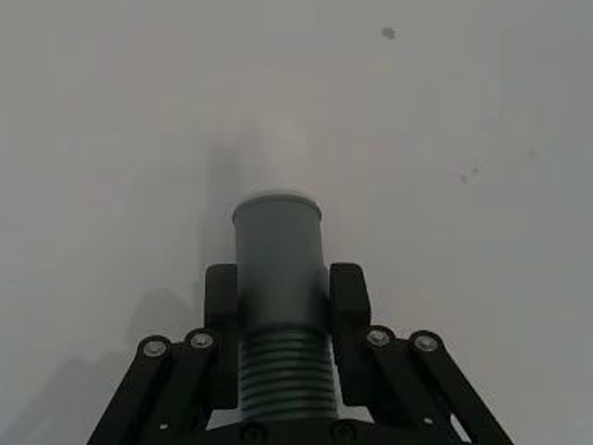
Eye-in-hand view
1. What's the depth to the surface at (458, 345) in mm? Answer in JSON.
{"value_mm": 194}
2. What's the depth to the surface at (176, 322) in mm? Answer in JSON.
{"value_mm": 195}
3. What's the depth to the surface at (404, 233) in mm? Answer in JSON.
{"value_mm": 206}
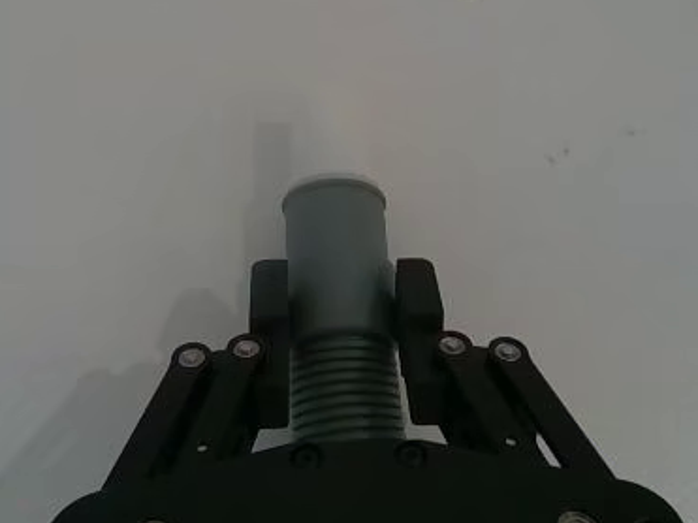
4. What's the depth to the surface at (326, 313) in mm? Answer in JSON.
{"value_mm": 169}
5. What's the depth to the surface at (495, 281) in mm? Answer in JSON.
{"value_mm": 199}
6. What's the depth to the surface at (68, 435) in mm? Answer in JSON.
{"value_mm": 172}
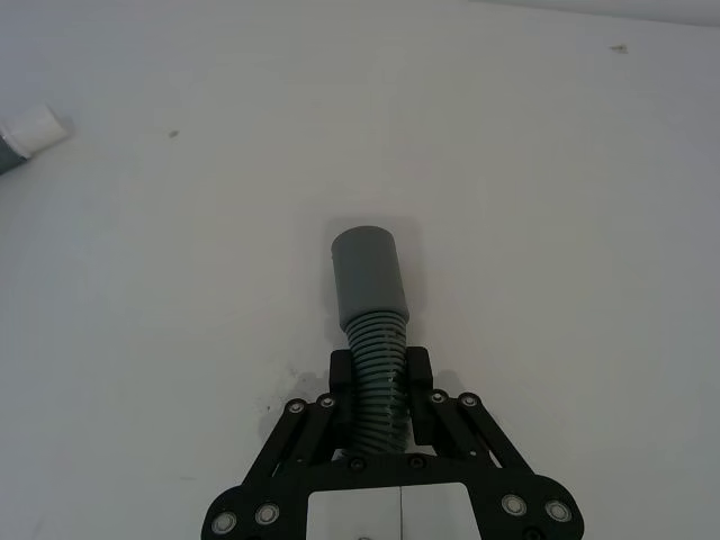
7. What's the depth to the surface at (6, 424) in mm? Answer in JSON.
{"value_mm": 191}
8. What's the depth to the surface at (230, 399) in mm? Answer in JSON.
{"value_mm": 187}
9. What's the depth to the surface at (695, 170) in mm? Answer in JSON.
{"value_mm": 219}
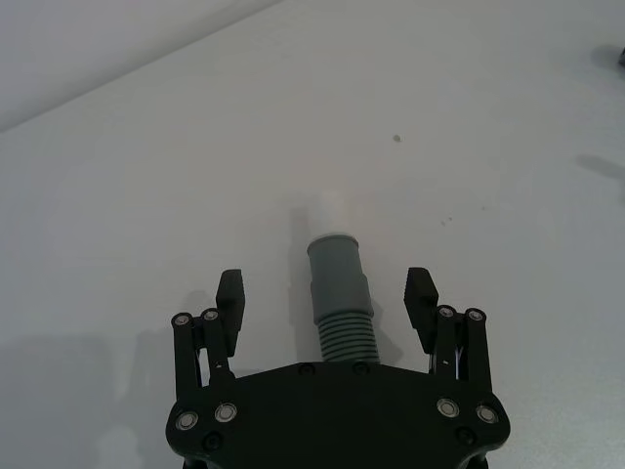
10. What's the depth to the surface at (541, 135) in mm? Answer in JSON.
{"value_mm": 261}
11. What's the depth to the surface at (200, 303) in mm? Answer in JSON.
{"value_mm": 196}
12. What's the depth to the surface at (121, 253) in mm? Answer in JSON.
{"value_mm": 210}
